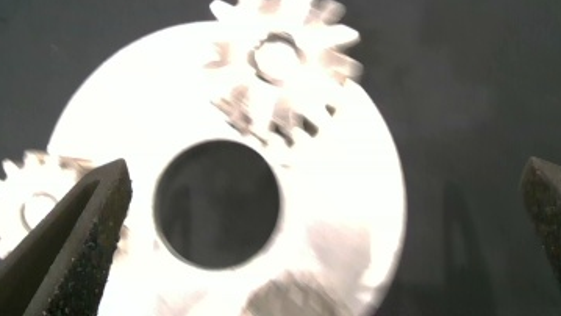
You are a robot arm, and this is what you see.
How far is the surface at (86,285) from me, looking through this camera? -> 9.8 centimeters
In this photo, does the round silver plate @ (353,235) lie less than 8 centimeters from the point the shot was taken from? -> Nope
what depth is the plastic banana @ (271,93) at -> Not in the image
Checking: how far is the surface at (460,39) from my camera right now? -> 19.6 centimeters
